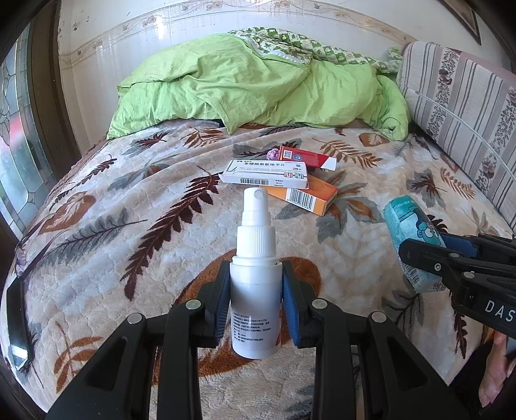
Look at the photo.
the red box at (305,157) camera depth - 278 mm
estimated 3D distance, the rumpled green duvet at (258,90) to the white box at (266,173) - 348 mm
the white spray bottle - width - 28 mm
